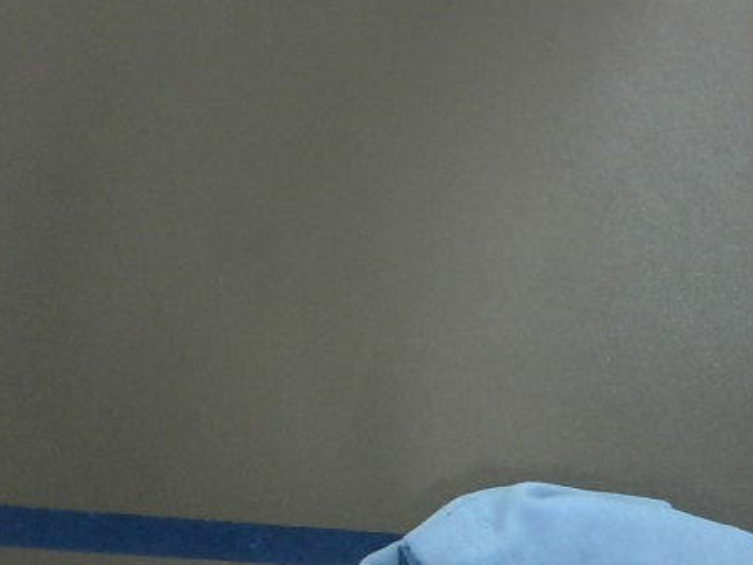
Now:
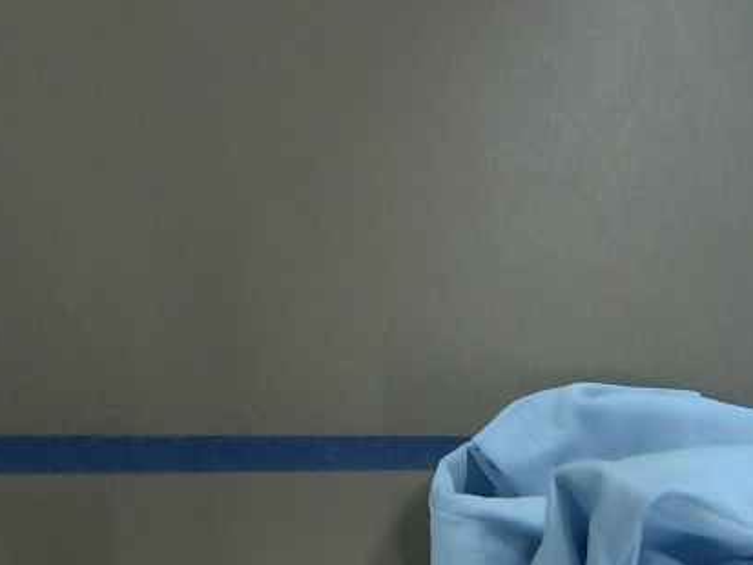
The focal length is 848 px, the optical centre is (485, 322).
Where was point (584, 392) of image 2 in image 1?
[531, 493]
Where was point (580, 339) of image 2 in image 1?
[544, 435]
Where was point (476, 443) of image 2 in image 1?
[407, 542]
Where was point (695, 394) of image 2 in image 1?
[662, 503]
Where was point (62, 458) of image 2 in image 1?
out of view
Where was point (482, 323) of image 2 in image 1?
[438, 410]
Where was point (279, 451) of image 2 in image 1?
[202, 535]
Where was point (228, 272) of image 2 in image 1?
[174, 342]
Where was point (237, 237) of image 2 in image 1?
[188, 307]
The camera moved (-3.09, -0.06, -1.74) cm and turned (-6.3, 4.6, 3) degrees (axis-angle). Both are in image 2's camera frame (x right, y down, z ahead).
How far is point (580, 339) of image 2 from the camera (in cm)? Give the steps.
In image 1: (544, 435)
Lens distortion: small
With the camera's turn undone = (544, 435) rotated by (6.3, -4.6, -3) degrees = (479, 339)
Shift in x = 479 - 580 = -101 px
Pixels from centre = 479 - 485 = -6 px
Depth = (focal length × move right - pixels from centre × move ahead) / shift = (848 × (-3.09) - (-6) × (-1.74)) / (-101) = (-2620.32 - 10.44) / (-101) = -2630.76 / (-101) = 26.0 cm
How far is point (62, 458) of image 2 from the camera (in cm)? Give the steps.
In image 1: out of view, so can't triangulate
Depth by eye ≈ 22.1 cm
